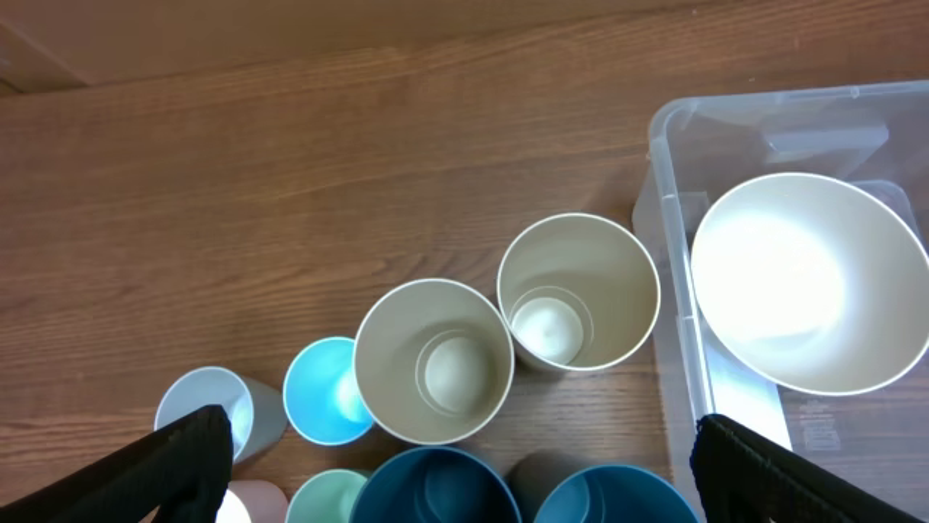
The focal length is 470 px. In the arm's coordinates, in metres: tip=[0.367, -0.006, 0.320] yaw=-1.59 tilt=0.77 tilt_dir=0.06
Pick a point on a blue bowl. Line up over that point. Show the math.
Blue bowl: pixel (330, 419)
Where the gripper would land: (487, 419)
Offset right in the image ~ -0.127 m
Offset up in the image ~ -0.002 m
Image right, in the arm's axes = (cos(yaw), sin(yaw)) = (cos(-1.59), sin(-1.59)) = (-0.019, -1.000)
Image up, in the arm's axes = (-sin(yaw), cos(yaw)) = (1.000, -0.019)
Move = offset right * image right + offset up * image up = -0.127 * (-0.019, -1.000) + (-0.002) * (1.000, -0.019) = (0.000, 0.127) m
New position = tip + move = (0.367, -0.006) + (0.000, 0.127) = (0.367, 0.121) m
Length of the move = sqrt(0.000**2 + 0.127**2) = 0.127 m
Lined up before moving (within 0.02 m)? 0.127 >= 0.02, so no
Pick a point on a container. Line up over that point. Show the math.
Container: pixel (846, 132)
Where the gripper would land: (487, 419)
Offset right in the image ~ 0.263 m
Offset up in the image ~ 0.201 m
Image right, in the arm's axes = (cos(yaw), sin(yaw)) = (cos(-1.59), sin(-1.59)) = (-0.019, -1.000)
Image up, in the arm's axes = (-sin(yaw), cos(yaw)) = (1.000, -0.019)
Move = offset right * image right + offset up * image up = 0.263 * (-0.019, -1.000) + 0.201 * (1.000, -0.019) = (0.196, -0.267) m
New position = tip + move = (0.367, -0.006) + (0.196, -0.267) = (0.563, -0.273) m
Length of the move = sqrt(0.196**2 + (-0.267)**2) = 0.331 m
Lined up before moving (within 0.02 m)? 0.331 >= 0.02, so no
